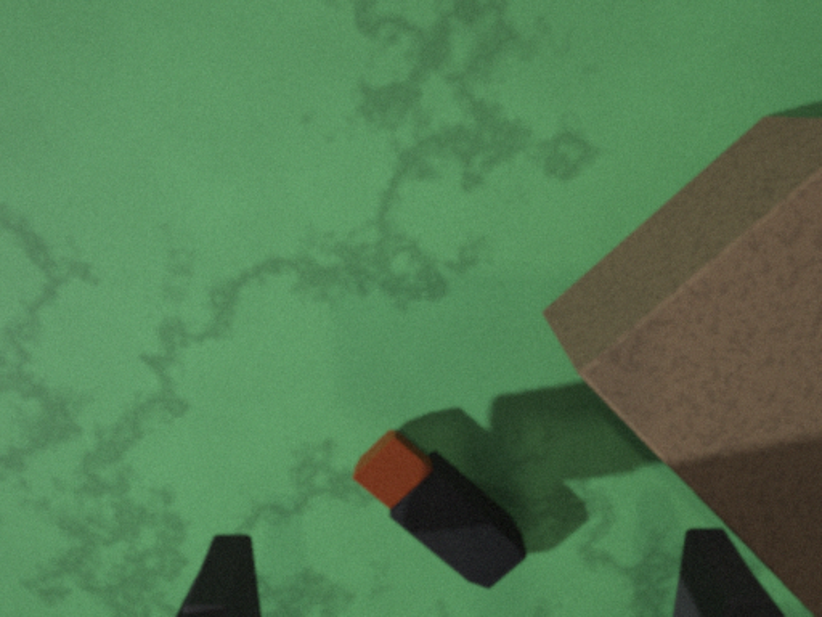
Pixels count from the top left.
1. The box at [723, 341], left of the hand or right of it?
Right.
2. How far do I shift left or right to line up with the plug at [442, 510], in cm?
Left 0.4 cm.
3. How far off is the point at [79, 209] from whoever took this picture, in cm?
~16.3 cm.
